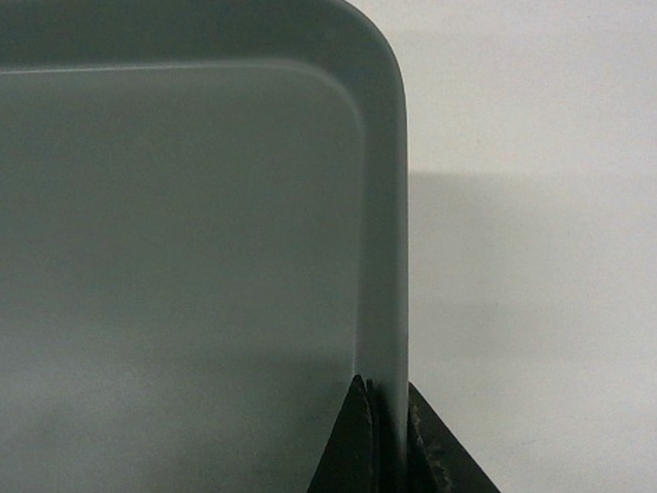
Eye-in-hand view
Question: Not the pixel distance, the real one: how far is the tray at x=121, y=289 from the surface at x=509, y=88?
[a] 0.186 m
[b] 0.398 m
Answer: a

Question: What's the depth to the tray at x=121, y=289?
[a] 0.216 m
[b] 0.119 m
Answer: b

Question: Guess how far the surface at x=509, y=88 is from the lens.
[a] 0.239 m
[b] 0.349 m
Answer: a

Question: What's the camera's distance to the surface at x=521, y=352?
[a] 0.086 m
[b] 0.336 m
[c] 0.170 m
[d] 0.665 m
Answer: c

